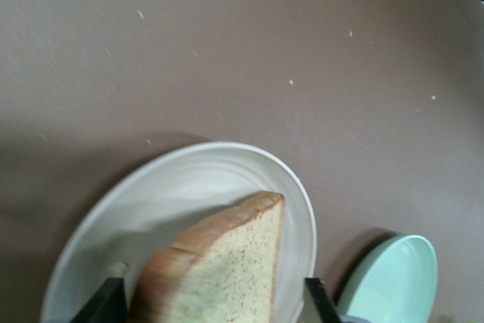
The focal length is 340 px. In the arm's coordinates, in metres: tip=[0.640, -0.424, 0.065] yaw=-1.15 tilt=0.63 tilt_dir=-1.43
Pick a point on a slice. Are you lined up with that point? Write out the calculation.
Slice: pixel (215, 297)
Going straight down, the gripper lands at: (202, 276)
Gap right in the picture ≈ 0.008 m
Gap up in the picture ≈ -0.018 m
Picture right, in the arm's axes = (cos(yaw), sin(yaw)) = (cos(-1.15), sin(-1.15)) = (0.408, -0.913)
Picture up, in the arm's axes = (-sin(yaw), cos(yaw)) = (0.913, 0.408)
Move = gap right * picture right + gap up * picture up = 0.008 * (0.408, -0.913) + (-0.018) * (0.913, 0.408) = (-0.013, -0.015) m
New position = tip + move = (0.640, -0.424) + (-0.013, -0.015) = (0.627, -0.439) m
Length of the move = sqrt((-0.013)^2 + (-0.015)^2) = 0.01985 m
Lined up (within 0.02 m)? 0.01985 < 0.02, so yes
